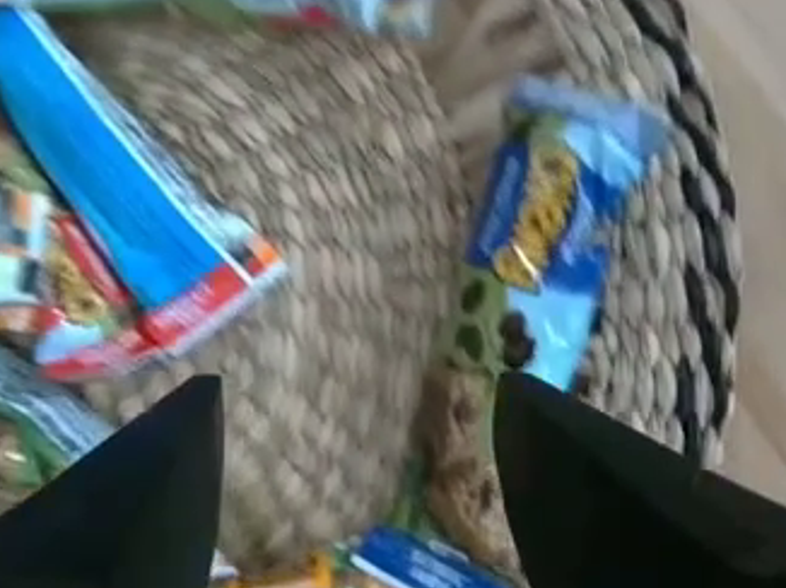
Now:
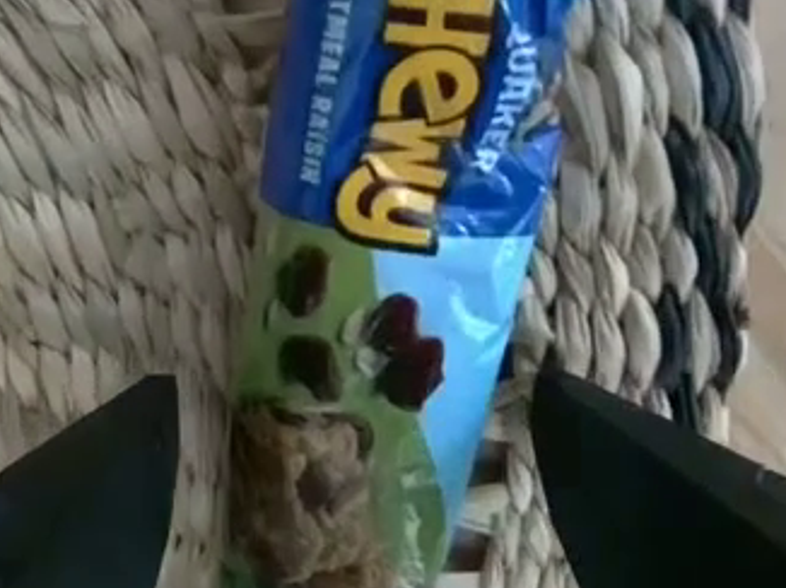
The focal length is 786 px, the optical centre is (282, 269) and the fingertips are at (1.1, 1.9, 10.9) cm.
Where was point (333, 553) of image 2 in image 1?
[465, 448]
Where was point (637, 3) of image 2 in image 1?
[669, 202]
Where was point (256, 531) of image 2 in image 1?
[426, 434]
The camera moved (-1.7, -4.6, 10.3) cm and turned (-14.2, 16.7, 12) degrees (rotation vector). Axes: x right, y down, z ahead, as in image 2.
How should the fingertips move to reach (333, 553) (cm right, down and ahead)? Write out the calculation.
Same point in image 1: (465, 448)
Lens distortion: small
Without the rotation = (465, 448) rotated by (14.2, -16.7, -12) degrees = (243, 232)
Parallax in y = 232 - 553 = -321 px
Pixels from centre = 232 - 269 = -37 px
Depth = (focal length · move down - pixels from centre · move ahead) / parallax = (786 · (-4.6) - (-37) · 10.3) / (-321) = (-3615.6 - (-381.1)) / (-321) = -3234.5 / (-321) = 10.1 cm
Right of the camera = (x - centre x) · depth / focal length = (333 - 282) · 10.1 / 786 = 0.7 cm
Down from the camera = (y - centre y) · depth / focal length = (553 - 269) · 10.1 / 786 = 3.6 cm
From the fingertips = (right, down, depth) - fingertips = (0.7, 3.6, 10.1) - (1.1, 1.9, 10.9) = (-0.4, 1.7, -0.8) cm
Between the fingers? maybe
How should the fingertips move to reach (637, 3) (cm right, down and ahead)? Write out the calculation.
Same point in image 1: (669, 202)
Lens distortion: small
Without the rotation = (669, 202) rotated by (14.2, -16.7, -12) degrees = (388, -42)
Parallax in x = 388 - 637 = -249 px
Pixels from centre = 388 - 282 = 106 px
Depth = (focal length · move right - pixels from centre · move ahead) / parallax = (786 · (-1.7) - 106 · 10.3) / (-249) = (-1336.2 - 1091.8) / (-249) = -2428 / (-249) = 9.8 cm
Right of the camera = (x - centre x) · depth / focal length = (637 - 282) · 9.8 / 786 = 4.4 cm
Down from the camera = (y - centre y) · depth / focal length = (3 - 269) · 9.8 / 786 = -3.3 cm
From the fingertips = (right, down, depth) - fingertips = (4.4, -3.3, 9.8) - (1.1, 1.9, 10.9) = (3.3, -5.2, -1.1) cm
Between the fingers? no
